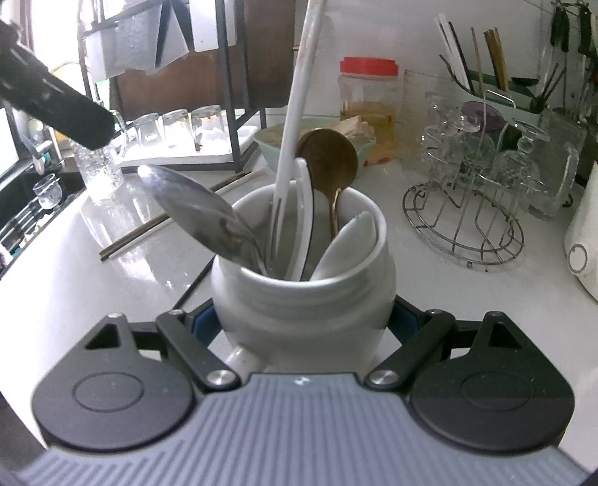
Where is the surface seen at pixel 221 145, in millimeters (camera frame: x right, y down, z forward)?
(-140, -148, 450)

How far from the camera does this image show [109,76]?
1.111 feet

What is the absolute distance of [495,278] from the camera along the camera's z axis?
23.4 centimetres

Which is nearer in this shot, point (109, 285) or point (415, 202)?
point (109, 285)

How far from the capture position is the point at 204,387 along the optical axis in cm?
5.2

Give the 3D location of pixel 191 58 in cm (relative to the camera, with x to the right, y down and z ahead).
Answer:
(-19.6, -30.5, 39.2)

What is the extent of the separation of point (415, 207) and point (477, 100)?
19.4 cm

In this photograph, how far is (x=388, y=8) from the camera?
336mm

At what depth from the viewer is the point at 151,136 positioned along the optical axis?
18.45 inches

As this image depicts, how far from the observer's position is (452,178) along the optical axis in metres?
0.321

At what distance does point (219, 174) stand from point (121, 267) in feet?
0.701

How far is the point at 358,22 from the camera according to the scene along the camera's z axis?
365 millimetres

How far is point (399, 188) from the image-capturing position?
370 mm

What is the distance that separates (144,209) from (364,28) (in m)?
0.459

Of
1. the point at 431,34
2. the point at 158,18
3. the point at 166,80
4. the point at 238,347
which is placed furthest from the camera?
the point at 166,80

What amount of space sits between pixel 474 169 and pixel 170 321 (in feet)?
1.143

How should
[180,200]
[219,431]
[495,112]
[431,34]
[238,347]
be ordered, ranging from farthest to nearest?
[431,34] → [495,112] → [238,347] → [180,200] → [219,431]

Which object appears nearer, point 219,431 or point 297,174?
point 219,431

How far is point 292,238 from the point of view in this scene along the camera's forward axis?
0.112 metres

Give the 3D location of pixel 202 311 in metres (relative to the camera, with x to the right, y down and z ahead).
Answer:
(-0.039, 0.032, 0.101)

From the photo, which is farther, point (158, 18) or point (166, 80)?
point (166, 80)

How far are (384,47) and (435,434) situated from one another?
0.508m

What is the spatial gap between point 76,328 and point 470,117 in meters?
0.470
